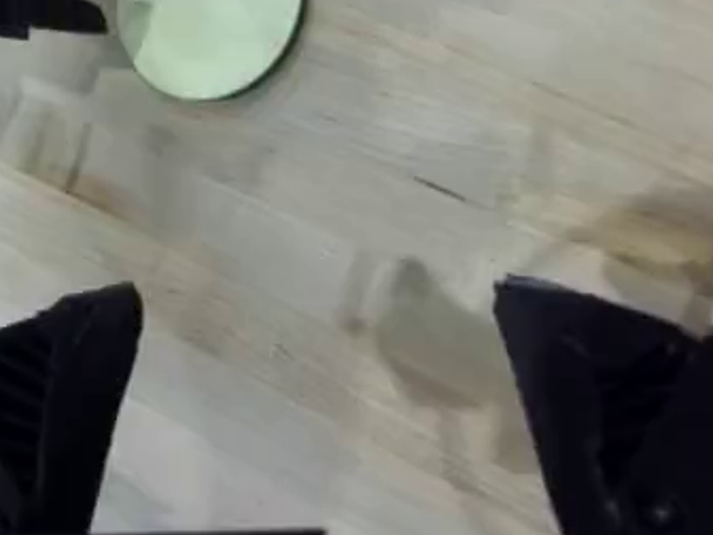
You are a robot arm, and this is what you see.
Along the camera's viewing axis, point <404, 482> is 40.7 cm out.
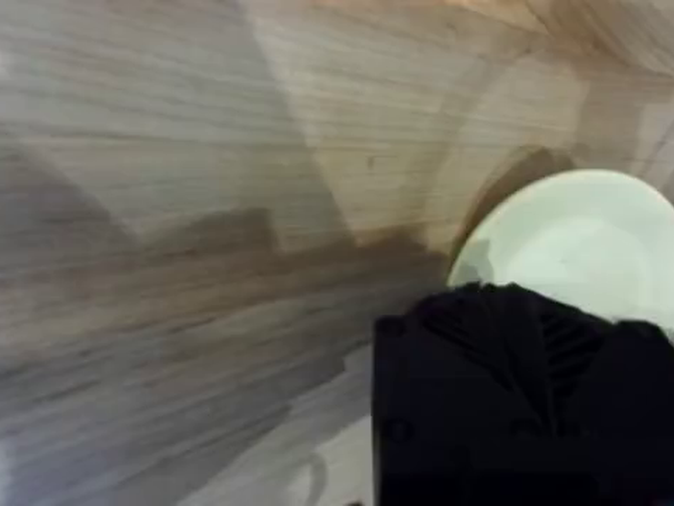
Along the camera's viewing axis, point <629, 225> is 21.0 cm out.
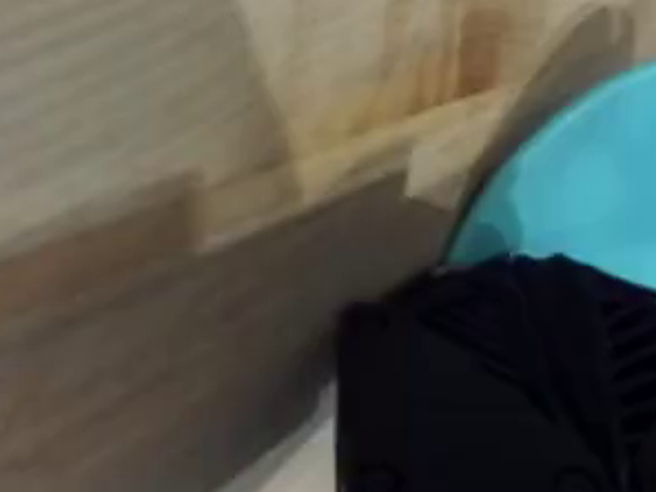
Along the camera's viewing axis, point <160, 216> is 10.5 cm out.
